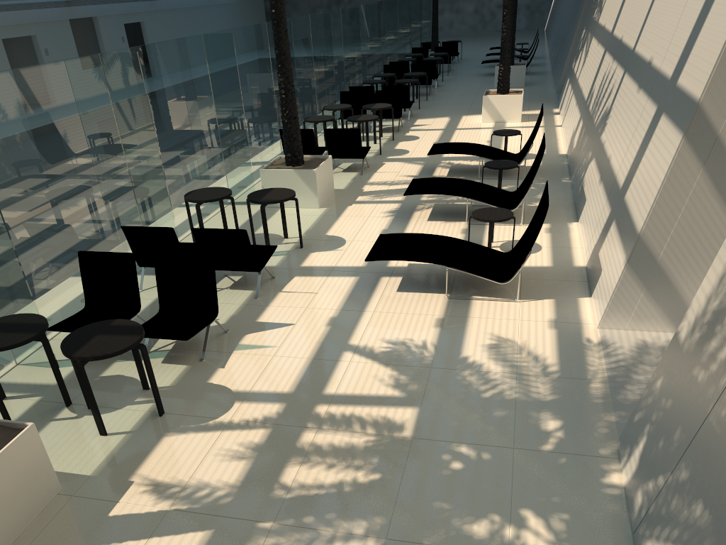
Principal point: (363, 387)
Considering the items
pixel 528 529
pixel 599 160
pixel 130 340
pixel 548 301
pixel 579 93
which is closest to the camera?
pixel 528 529

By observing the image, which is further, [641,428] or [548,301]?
[548,301]

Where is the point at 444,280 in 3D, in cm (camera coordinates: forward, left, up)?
(780, -102, 135)

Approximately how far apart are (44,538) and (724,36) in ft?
21.5

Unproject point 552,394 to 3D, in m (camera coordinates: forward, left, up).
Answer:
(5.58, -1.71, -0.06)

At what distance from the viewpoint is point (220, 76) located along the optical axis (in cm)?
997

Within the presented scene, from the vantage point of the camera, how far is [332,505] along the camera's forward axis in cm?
453

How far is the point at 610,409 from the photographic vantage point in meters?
5.34

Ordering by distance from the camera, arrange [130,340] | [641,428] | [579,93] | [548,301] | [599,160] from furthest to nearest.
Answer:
[579,93] > [599,160] > [548,301] > [130,340] > [641,428]

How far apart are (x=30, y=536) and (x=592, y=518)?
13.1 feet

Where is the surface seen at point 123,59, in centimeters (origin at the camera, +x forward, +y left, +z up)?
(736, 285, 391)

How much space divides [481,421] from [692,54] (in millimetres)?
4025

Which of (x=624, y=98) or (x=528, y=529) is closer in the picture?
(x=528, y=529)

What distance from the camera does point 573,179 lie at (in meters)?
10.9

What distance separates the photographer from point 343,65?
1725cm

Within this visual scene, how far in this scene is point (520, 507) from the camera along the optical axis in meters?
4.42

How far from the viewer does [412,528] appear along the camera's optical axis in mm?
4302

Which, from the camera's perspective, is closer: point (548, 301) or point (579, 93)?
point (548, 301)

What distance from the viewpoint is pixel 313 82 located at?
14.9 metres

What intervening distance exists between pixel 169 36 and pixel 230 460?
103 feet

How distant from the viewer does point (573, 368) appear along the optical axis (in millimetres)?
5920

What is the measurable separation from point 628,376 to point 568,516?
204 centimetres

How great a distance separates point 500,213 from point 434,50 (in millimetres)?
20404
